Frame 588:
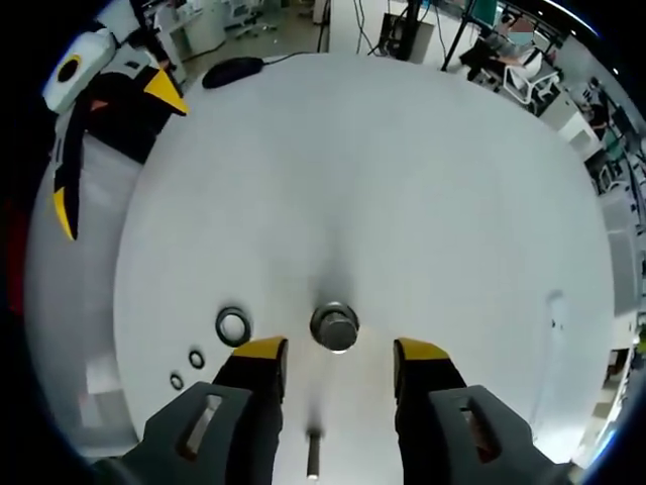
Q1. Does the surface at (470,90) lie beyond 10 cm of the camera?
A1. Yes

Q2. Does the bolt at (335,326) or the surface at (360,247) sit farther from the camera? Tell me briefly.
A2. The surface at (360,247).

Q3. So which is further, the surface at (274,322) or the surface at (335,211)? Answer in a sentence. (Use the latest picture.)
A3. It would be the surface at (335,211).

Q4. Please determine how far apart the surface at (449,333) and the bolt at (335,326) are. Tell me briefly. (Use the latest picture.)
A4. Roughly 13.1 cm.

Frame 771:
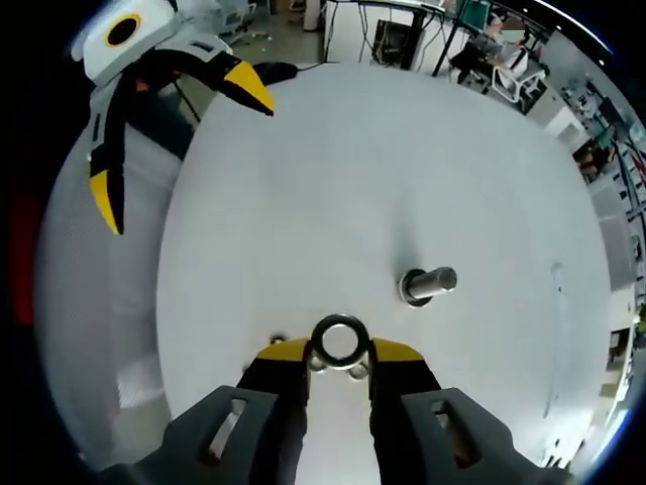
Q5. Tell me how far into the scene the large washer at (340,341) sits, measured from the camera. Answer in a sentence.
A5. I'd estimate 18.1 cm.

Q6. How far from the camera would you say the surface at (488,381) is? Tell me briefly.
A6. 16.6 cm from the camera.

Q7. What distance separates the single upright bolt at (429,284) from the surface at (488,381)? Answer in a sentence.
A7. I get 17.9 cm.

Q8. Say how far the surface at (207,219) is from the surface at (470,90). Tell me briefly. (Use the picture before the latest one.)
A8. 51.3 cm

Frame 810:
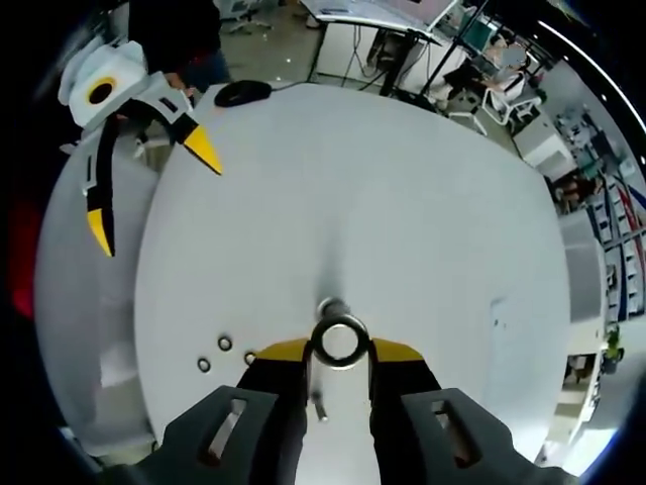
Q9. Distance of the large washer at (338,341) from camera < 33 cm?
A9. Yes

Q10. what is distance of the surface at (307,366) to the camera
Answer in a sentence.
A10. It's about 8.2 cm away.

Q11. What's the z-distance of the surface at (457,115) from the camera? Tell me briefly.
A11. 151.7 cm.

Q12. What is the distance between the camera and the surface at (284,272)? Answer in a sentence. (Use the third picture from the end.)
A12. The camera is 17.6 cm from the surface at (284,272).

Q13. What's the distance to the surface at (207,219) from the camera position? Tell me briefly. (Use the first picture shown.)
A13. Roughly 18.8 cm from the viewpoint.

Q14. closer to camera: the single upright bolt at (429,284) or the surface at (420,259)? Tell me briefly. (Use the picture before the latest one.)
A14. Closer: the single upright bolt at (429,284)

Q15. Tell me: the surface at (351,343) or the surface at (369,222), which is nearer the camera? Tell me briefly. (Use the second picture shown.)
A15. The surface at (351,343), I think.

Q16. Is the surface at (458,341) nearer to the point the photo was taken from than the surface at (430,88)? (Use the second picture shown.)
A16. Yes

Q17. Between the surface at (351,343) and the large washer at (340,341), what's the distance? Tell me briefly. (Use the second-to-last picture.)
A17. Just about 1.0 cm.

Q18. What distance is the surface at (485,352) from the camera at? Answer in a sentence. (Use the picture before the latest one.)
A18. I'd estimate 17.8 cm.

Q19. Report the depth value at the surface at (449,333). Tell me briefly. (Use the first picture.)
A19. Looks like 16.5 cm.

